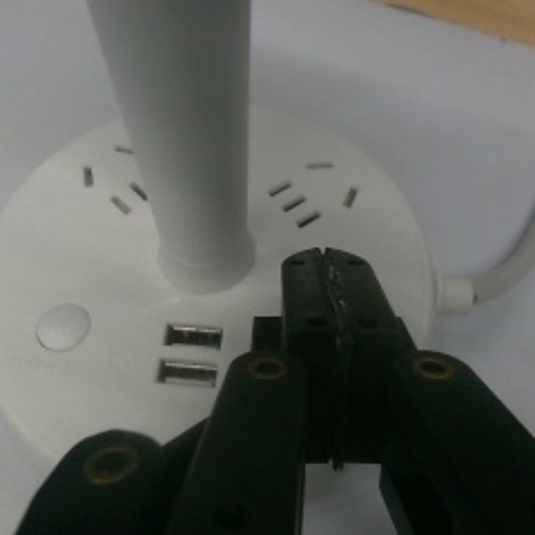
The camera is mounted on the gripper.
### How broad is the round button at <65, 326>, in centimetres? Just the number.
1.2

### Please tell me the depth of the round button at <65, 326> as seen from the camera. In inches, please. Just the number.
4.4

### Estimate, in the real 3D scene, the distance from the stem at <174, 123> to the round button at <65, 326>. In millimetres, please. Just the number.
60

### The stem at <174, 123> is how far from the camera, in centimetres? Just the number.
7.6

